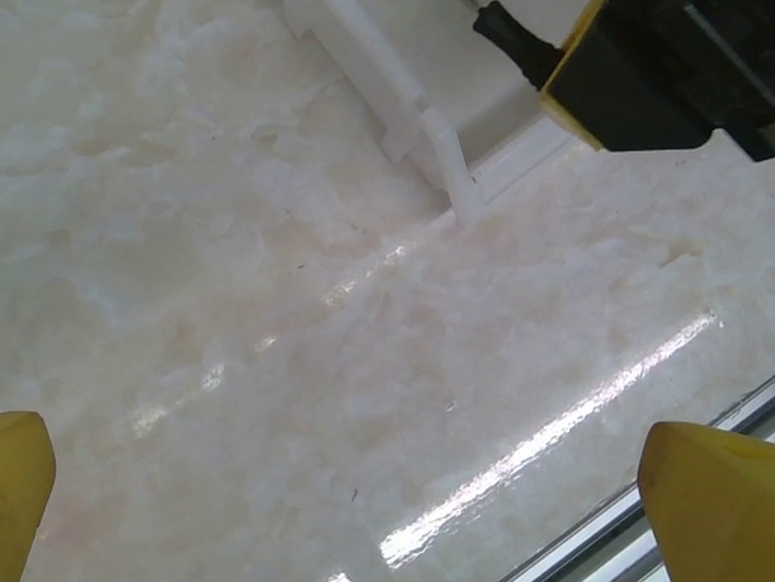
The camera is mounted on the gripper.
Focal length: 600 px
**Question:** Locate the bin and estimate the distance from the camera (cm).
**Answer:** <360, 46>, 26.4 centimetres

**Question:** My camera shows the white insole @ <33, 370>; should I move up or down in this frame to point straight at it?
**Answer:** not found

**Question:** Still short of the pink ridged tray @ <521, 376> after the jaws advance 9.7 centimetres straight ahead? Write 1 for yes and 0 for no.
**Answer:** not found

